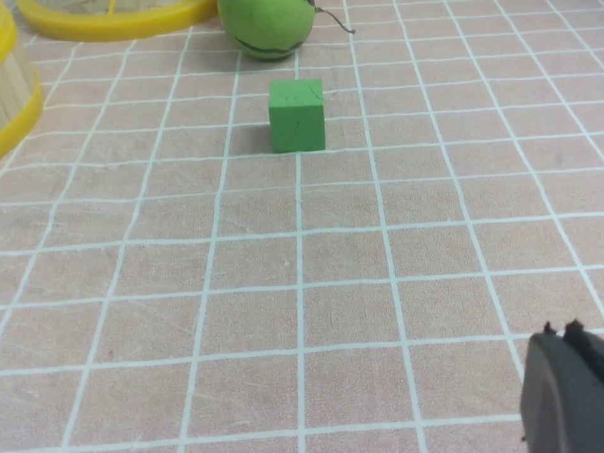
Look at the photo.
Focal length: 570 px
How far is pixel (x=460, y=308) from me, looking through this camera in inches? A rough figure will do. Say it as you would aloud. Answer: eleven inches
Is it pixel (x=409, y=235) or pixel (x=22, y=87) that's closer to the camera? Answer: pixel (x=409, y=235)
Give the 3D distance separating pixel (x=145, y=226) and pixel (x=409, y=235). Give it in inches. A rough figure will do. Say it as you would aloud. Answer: six inches
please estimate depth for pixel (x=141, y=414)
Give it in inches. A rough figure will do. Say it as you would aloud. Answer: ten inches
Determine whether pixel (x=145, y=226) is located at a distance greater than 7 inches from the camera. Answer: yes
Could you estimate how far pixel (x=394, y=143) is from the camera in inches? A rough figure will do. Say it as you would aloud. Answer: fifteen inches
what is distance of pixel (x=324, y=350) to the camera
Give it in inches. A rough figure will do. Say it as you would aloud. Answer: ten inches
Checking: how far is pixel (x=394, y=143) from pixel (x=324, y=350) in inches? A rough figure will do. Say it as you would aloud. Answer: seven inches
